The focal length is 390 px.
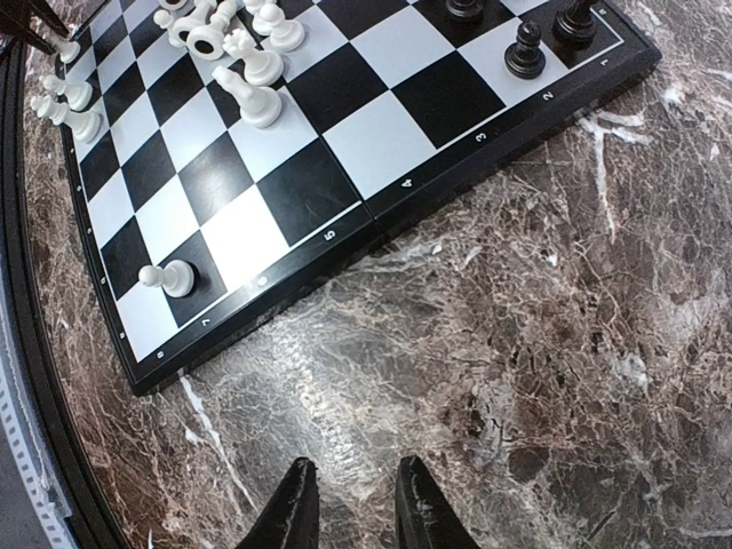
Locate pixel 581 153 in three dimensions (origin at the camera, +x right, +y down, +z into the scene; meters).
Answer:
(0.089, -0.048, 0.132)

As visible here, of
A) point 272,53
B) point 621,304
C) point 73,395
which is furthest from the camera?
point 73,395

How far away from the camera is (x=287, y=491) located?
0.245ft

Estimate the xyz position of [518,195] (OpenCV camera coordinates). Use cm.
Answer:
(6.2, -3.1, 13.9)

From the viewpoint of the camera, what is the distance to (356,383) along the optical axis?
5.96 inches

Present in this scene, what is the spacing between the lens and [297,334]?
159 mm

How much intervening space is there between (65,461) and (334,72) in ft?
0.969

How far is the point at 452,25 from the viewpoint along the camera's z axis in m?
0.133

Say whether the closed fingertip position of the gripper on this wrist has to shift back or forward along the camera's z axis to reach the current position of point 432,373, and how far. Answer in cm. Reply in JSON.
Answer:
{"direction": "forward", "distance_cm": 5.0}

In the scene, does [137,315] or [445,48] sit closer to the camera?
[445,48]

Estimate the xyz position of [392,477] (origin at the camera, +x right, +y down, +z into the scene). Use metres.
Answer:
(0.015, 0.082, 0.145)

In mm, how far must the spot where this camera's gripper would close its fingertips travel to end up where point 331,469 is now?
66

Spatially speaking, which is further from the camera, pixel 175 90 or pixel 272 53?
pixel 175 90

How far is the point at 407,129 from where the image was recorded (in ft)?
0.444

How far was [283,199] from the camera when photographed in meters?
0.147

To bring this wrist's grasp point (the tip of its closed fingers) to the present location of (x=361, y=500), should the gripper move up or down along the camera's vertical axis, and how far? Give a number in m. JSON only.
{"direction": "down", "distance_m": 0.043}

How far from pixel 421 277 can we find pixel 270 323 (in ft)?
0.217

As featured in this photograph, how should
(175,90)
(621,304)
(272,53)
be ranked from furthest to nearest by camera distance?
(175,90), (272,53), (621,304)

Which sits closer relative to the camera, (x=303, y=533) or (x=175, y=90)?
(x=303, y=533)

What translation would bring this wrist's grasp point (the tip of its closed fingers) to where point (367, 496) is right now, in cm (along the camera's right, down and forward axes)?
(0.5, 4.1, 5.3)

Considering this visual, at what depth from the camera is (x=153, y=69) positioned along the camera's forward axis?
0.176m

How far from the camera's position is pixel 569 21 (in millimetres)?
112

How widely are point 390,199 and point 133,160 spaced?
135mm

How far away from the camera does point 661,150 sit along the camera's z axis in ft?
0.401

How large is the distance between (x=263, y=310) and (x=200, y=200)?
5.6cm

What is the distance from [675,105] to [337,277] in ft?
0.551

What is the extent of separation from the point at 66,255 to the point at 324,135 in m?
0.192
